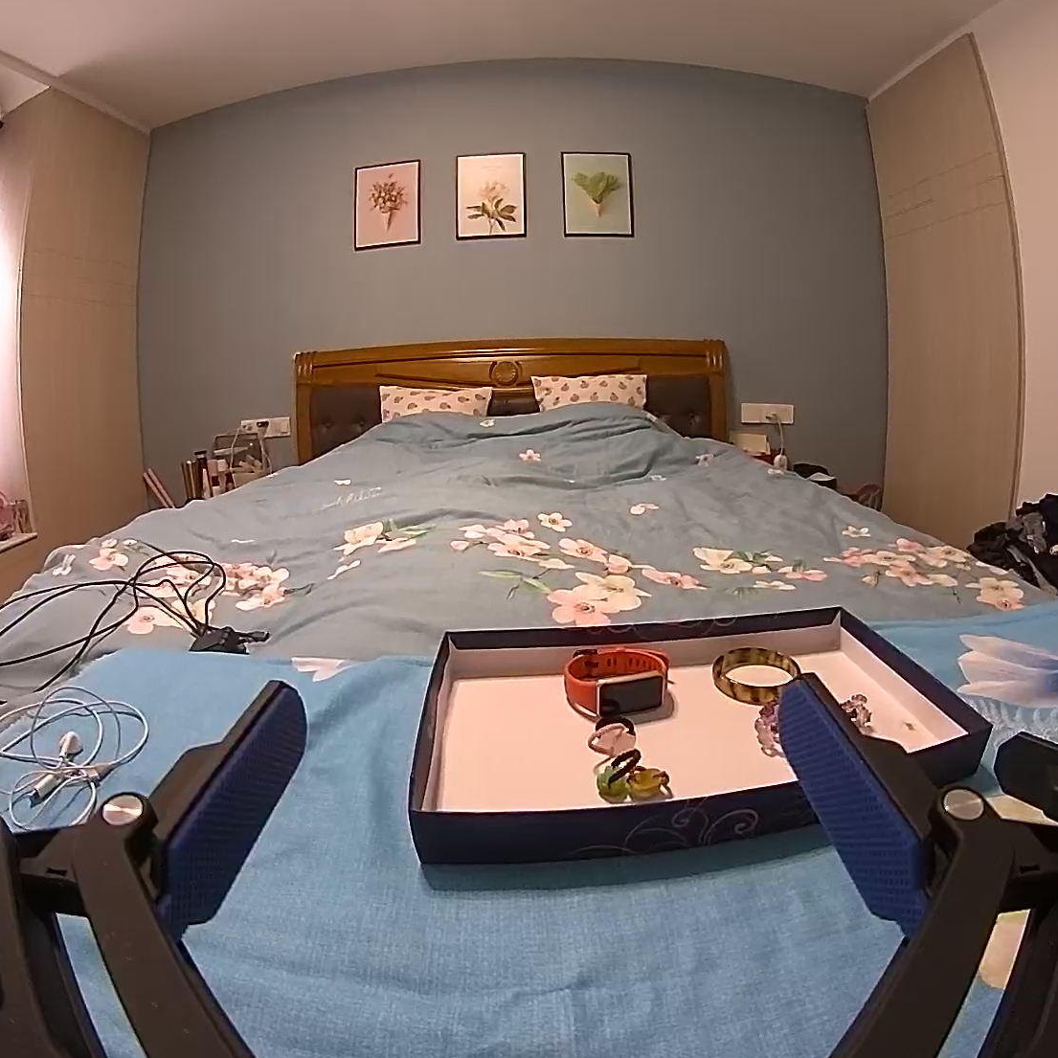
Q1. How wide does the orange-strapped watch @ 590,686 measure? [centimeters]
A1. It measures about 6.1 cm.

Q2. What distance separates the dark blue shallow box @ 505,765 from the camera? [centimeters]
A2. The depth is 29.5 cm.

